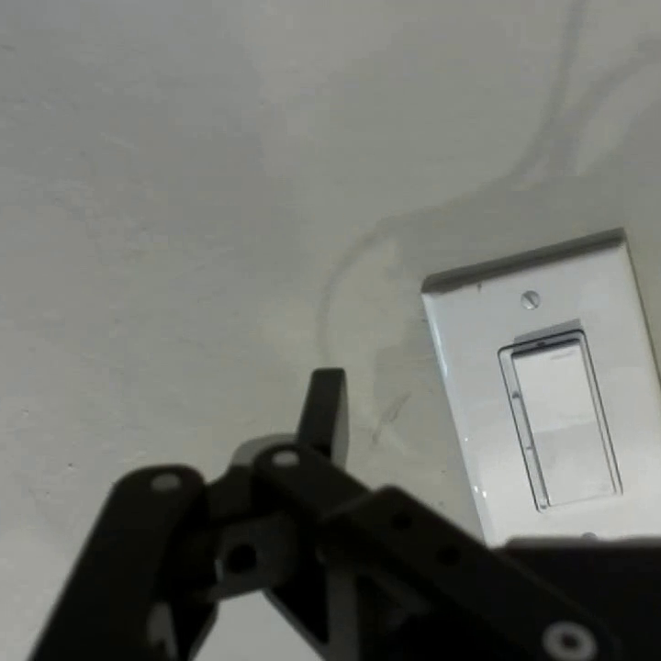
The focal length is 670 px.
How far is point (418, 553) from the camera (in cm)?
8.6
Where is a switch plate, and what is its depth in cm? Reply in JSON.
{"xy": [535, 315], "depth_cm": 25.7}
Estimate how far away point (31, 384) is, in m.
0.286
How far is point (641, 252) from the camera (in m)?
0.257
